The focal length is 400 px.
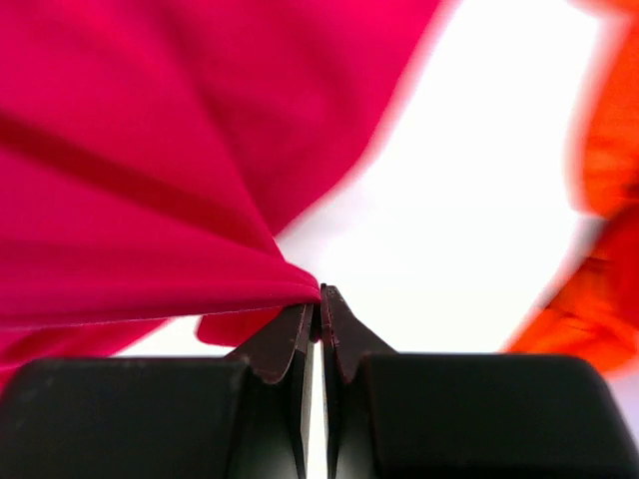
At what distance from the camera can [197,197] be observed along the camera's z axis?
17.5 centimetres

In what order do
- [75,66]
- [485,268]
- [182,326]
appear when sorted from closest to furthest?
[75,66] → [182,326] → [485,268]

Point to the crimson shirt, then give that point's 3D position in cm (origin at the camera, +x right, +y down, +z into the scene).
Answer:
(150, 200), at (-7.1, -1.6, 16.8)

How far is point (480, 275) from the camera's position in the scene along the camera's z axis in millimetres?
293

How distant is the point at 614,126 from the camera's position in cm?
25.1

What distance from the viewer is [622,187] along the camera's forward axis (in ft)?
0.926

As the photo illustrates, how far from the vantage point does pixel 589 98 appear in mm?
242

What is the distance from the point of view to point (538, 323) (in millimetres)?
364

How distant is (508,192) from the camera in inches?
10.17

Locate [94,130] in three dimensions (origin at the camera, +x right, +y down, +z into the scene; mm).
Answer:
(-83, -40, 146)

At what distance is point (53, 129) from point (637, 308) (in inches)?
15.18

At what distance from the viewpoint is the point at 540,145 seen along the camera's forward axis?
0.810 feet

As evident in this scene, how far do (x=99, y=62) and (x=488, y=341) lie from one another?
1.141 ft

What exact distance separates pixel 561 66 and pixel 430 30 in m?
0.095

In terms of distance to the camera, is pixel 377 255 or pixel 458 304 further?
pixel 458 304

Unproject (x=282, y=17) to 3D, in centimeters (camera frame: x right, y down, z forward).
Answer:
(-1.3, -8.7, 15.3)

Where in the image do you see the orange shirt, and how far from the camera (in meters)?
(599, 200), 0.281 meters

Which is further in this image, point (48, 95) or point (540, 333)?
point (540, 333)

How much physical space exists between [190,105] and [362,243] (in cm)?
12.3
